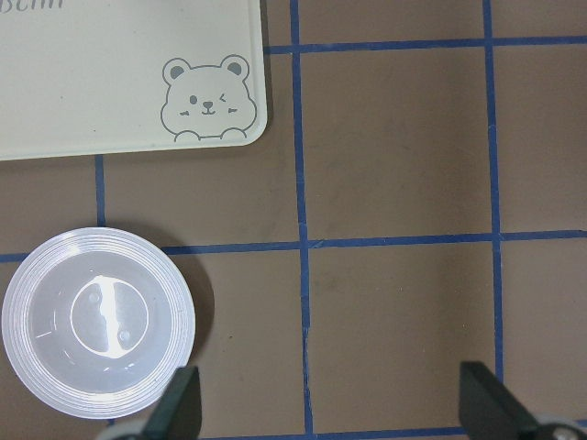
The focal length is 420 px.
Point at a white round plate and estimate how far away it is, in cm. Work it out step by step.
Pixel: (98, 318)
Opposite edges: (38, 397), (155, 247)
Size in the image = sqrt((155 - 38)^2 + (397 - 247)^2) = 190 px
True size: about 22.5 cm
Depth = focal length * true size / size in the image = 420 * 22.5 / 190 = 49.7 cm
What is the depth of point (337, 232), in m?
0.524
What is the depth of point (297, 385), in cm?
52.6
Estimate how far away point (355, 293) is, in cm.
52.5
